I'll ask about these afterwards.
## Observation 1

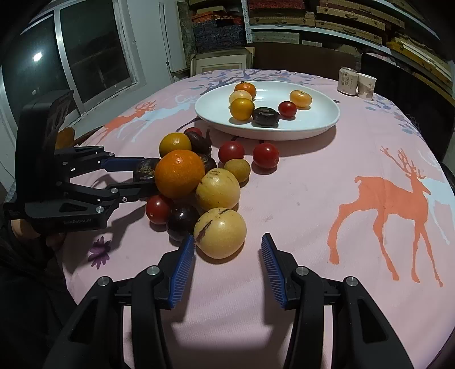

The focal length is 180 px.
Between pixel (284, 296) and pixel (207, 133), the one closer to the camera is pixel (284, 296).
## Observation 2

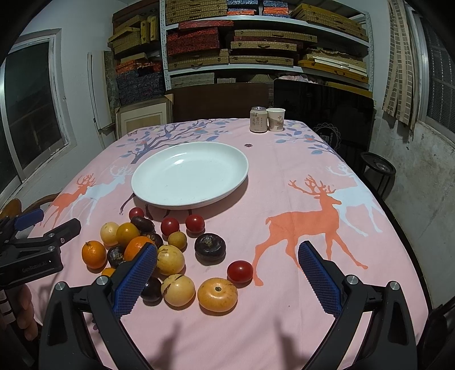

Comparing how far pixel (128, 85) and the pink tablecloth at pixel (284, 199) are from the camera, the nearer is the pink tablecloth at pixel (284, 199).
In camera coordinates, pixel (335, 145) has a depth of 134.0 cm.
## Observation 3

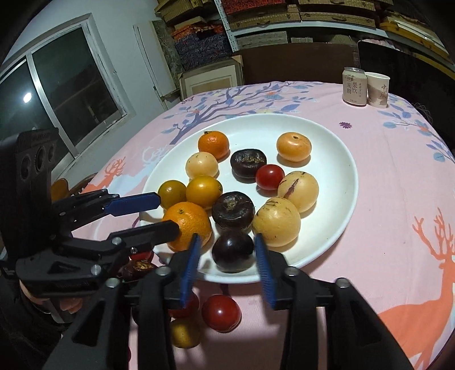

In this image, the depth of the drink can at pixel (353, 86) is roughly 26.7 cm.
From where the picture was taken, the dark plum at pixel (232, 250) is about 11.8 cm away.
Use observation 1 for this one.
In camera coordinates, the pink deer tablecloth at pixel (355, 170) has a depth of 18.0 cm.
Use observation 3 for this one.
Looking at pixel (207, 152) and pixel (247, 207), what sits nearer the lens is pixel (247, 207).
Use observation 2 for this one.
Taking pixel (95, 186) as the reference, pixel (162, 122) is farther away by 101.8 cm.
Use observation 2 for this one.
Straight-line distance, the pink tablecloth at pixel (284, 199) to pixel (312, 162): 17.8 cm.
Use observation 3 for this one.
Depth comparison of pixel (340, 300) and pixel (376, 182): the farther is pixel (376, 182).
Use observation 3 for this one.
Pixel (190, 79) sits 130.8 cm from the camera.
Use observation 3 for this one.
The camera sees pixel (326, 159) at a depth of 18.9 cm.
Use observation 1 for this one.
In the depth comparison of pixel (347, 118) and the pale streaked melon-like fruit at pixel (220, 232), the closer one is the pale streaked melon-like fruit at pixel (220, 232).
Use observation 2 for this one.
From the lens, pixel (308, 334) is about 13.3 cm away.
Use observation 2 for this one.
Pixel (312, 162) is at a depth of 41.9 cm.
